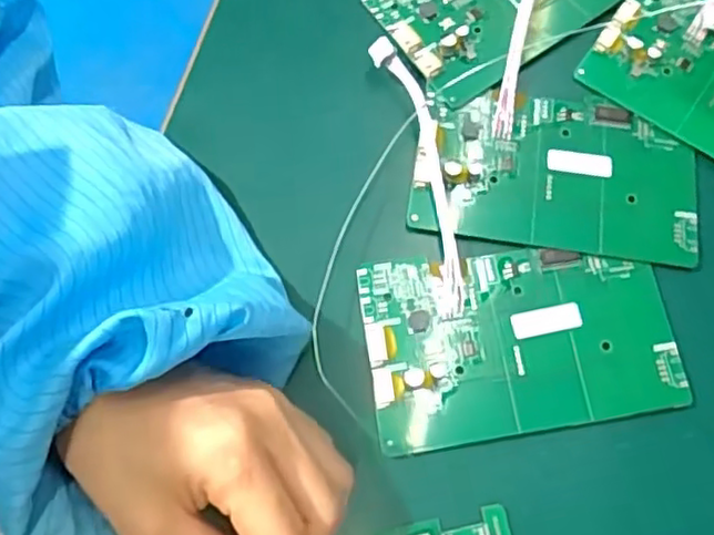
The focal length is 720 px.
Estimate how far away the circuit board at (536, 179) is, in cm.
34.1
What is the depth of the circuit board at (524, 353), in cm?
31.3
